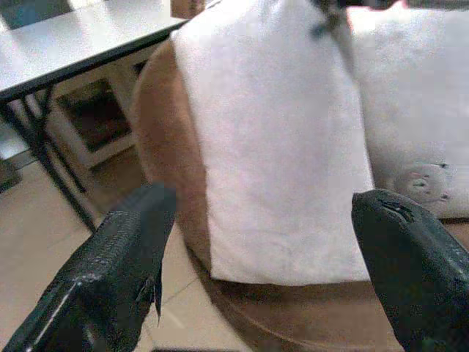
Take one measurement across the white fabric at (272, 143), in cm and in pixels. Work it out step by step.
Real span ≈ 20.2 cm
Edge pixels: (202, 155), (362, 128)
Span in the image = √((362 − 202)² + (155 − 128)²) = 162 px
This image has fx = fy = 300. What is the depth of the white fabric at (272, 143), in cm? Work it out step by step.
Depth = focal length × real span ÷ span in the image = 300 × 20.2 ÷ 162 = 37.4 cm
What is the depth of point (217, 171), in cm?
39.7
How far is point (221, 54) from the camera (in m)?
0.36
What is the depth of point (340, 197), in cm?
35.5
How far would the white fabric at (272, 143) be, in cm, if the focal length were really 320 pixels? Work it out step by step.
Depth = focal length × real span ÷ span in the image = 320 × 20.2 ÷ 162 = 39.9 cm
